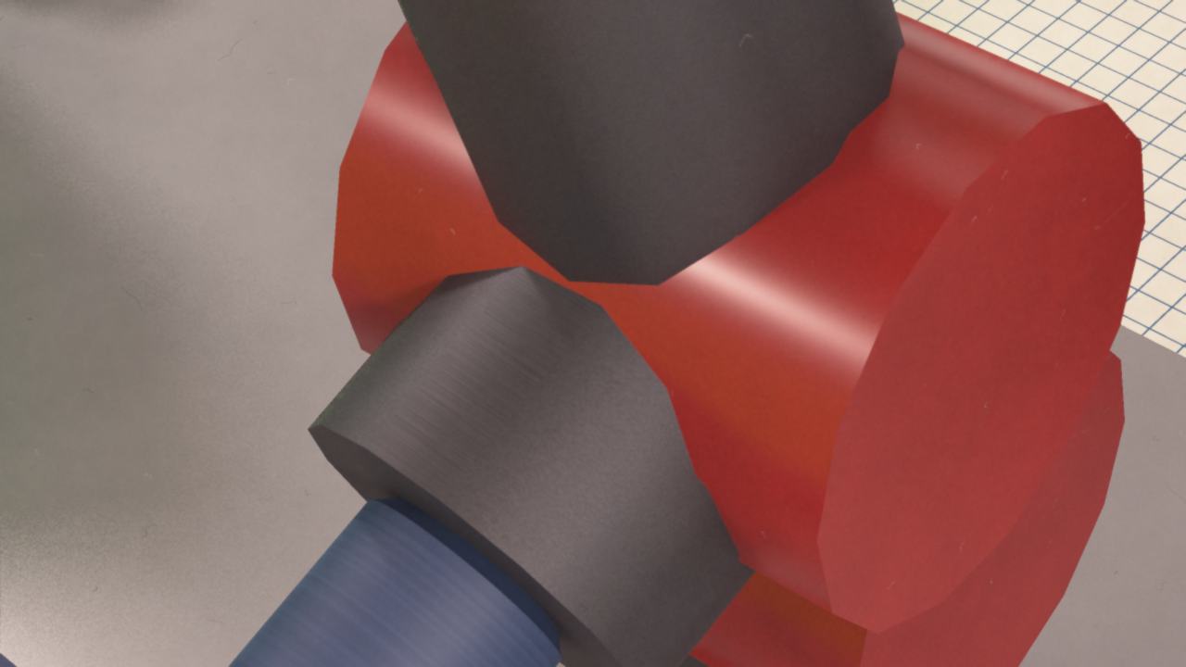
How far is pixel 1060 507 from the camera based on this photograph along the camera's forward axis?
1.950 ft

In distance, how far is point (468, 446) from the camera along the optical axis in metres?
0.459

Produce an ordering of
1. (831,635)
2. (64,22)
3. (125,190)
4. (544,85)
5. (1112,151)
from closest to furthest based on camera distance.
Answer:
(544,85), (1112,151), (831,635), (125,190), (64,22)

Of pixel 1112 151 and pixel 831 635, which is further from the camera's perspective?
pixel 831 635

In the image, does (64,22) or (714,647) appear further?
(64,22)

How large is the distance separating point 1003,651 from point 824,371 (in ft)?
0.582

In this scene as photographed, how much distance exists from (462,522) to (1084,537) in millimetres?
197

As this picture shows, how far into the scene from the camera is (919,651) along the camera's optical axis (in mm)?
567

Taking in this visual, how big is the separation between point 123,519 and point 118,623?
0.124 ft

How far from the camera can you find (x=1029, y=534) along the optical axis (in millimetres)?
587

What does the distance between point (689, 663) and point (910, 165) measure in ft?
0.601

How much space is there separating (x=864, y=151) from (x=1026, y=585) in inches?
6.80

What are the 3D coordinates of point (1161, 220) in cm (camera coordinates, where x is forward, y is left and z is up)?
(219.6, -41.8, 8.3)

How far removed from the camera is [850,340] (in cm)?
44.1

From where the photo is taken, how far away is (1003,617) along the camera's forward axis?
1.952 ft

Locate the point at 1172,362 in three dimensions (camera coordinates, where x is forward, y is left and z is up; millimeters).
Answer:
(830, -161, -8)

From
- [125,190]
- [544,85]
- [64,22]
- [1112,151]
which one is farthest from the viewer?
[64,22]

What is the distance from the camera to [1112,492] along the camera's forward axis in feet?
2.608

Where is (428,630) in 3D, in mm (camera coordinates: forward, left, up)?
(466, 26, -46)

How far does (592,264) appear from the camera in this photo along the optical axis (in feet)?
1.513

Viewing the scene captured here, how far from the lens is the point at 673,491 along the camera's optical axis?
1.519ft

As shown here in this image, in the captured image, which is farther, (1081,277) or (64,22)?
(64,22)

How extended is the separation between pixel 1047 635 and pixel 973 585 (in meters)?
0.191
